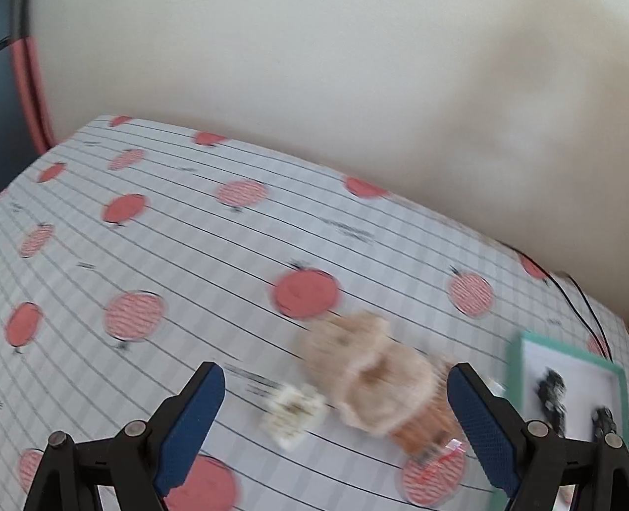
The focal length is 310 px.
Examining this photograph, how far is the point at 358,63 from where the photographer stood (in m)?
0.401

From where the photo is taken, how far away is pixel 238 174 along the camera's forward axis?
1.406 ft

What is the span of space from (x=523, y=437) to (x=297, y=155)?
21.41 inches

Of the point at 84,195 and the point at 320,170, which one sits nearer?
the point at 84,195

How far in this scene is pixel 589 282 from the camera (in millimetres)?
347

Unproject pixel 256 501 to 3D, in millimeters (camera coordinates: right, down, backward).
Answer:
(-50, 191, -177)

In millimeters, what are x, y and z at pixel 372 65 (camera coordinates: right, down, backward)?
(82, -292, -393)

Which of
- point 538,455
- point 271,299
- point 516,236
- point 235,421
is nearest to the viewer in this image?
point 538,455

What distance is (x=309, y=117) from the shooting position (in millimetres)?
489

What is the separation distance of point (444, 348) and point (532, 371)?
0.116 m

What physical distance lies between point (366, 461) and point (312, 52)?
0.560m

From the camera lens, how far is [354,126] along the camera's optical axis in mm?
458

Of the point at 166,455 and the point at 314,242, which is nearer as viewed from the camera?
the point at 166,455

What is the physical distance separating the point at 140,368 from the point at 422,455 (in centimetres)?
25.6

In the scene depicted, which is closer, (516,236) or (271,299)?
(271,299)

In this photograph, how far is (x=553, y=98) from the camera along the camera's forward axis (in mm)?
270

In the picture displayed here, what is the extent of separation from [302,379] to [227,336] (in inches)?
3.14

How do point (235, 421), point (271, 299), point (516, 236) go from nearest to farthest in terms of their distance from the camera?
point (235, 421), point (271, 299), point (516, 236)

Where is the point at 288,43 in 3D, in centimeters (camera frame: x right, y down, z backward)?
(-5.1, -36.7, -43.2)

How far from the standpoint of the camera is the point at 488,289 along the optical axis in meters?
0.350

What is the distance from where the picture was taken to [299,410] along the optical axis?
224mm

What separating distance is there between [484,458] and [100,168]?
0.514m

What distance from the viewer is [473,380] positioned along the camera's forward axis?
3.31 inches
